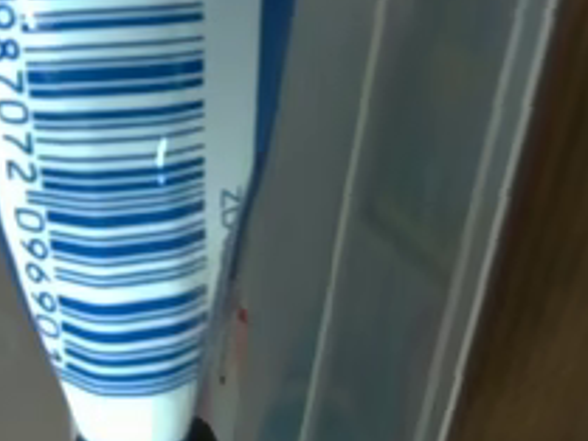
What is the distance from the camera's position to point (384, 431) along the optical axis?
10.94 inches

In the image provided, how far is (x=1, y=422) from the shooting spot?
236mm

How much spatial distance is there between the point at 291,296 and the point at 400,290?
0.031m

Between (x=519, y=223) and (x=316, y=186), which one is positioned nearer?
(x=316, y=186)

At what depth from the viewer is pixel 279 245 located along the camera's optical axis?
23.8 cm

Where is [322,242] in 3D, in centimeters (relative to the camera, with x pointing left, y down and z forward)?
(-0.6, 0.6, 24.1)

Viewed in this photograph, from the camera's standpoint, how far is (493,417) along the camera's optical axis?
0.288m

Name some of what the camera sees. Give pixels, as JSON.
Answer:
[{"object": "blue packet", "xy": [128, 80]}]

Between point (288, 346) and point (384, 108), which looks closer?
point (384, 108)

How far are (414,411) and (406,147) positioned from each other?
0.085 meters

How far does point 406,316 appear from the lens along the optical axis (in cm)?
26.1

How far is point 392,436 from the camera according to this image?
280 mm

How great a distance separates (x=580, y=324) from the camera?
0.920ft

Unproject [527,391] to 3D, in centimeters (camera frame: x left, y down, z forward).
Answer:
(-6.7, 5.0, 28.7)

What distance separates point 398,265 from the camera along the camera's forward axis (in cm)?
25.1

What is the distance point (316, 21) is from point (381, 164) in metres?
0.043

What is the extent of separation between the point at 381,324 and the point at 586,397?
77mm
